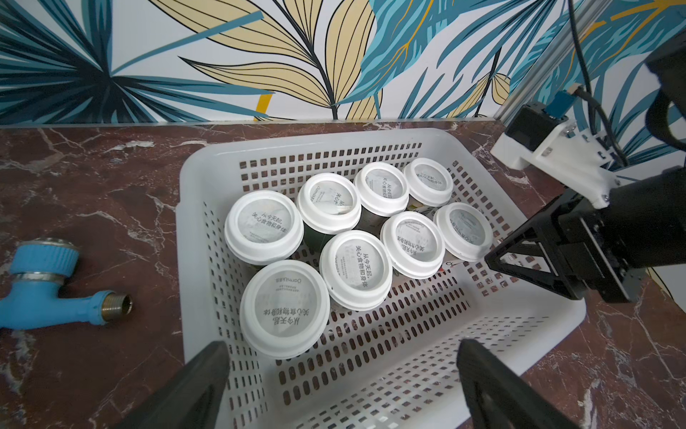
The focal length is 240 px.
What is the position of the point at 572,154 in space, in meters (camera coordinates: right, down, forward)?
(0.189, -0.045, 0.197)

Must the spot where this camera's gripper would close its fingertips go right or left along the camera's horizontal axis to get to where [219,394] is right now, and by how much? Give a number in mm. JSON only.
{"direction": "left", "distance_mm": 46}

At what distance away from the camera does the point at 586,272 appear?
183mm

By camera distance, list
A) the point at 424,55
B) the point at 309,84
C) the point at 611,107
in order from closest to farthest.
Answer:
the point at 309,84
the point at 424,55
the point at 611,107

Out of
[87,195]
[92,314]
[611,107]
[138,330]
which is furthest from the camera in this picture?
[611,107]

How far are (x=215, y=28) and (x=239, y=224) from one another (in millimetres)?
283

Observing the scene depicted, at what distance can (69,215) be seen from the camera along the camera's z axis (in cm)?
26.7

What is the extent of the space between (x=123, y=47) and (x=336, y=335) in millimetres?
431

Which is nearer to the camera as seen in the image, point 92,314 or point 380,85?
point 92,314

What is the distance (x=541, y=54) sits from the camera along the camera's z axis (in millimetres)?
598

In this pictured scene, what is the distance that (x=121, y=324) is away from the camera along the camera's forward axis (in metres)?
0.226

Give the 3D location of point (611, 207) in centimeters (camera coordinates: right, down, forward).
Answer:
(19.8, -0.4, 17.6)

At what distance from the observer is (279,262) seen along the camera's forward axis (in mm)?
204

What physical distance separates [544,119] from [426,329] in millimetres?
235

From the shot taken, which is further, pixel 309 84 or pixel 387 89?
pixel 387 89

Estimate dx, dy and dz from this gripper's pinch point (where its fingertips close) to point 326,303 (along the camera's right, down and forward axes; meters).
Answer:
(-0.013, 0.019, 0.102)

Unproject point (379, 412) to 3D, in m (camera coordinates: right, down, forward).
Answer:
(0.028, 0.142, 0.182)

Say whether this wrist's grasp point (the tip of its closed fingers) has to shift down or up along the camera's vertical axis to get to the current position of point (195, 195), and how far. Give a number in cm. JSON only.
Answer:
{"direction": "up", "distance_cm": 6.4}

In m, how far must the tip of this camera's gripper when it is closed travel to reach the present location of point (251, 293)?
0.119

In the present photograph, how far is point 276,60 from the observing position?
0.391 metres

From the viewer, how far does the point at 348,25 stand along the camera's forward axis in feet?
1.283

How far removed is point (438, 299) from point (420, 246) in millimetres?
91

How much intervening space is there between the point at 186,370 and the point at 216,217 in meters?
0.172

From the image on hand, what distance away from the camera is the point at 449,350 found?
0.814 ft

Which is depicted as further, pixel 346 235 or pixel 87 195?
pixel 87 195

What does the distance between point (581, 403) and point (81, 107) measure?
75.9 cm

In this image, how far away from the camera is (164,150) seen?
0.345 metres
